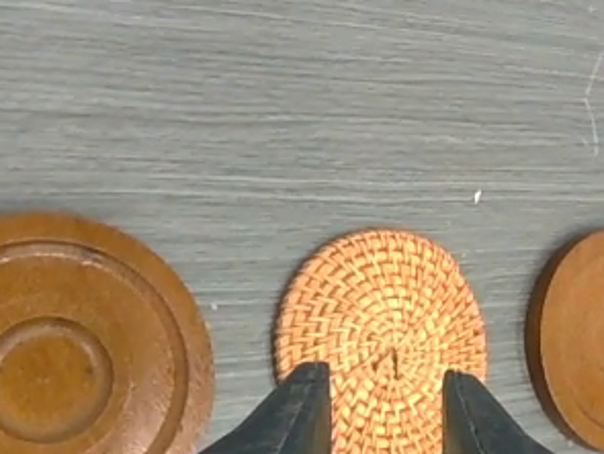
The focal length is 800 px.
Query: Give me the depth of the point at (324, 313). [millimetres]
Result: Estimated at 308 millimetres.
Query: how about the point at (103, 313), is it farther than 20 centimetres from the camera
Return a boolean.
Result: True
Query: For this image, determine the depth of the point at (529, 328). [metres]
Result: About 0.352 metres.
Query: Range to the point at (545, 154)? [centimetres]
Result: 37.5 centimetres from the camera.
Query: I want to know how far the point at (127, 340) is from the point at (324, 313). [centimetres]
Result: They're about 7.5 centimetres apart.
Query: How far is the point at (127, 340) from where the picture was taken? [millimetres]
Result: 274 millimetres.
